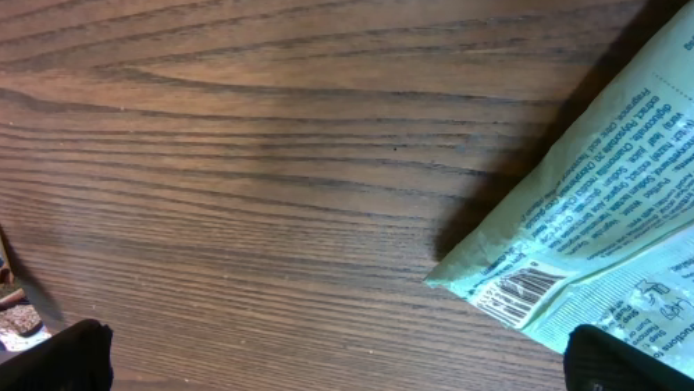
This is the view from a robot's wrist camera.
Follow the gripper's pointing line: does it get within 2 cm of the barcode? (yes/no)
Answer:
no
Determine if the teal packet is positioned left of the end effector. (yes/no)
Answer:
no
If the gripper moves 10 cm in the direction it points, is it still short of the barcode, or not? (yes/no)
Answer:
no
How far away along the pointing direction is the teal packet from the gripper fingertips? A rough figure will do.
Answer:
Roughly 3 cm.
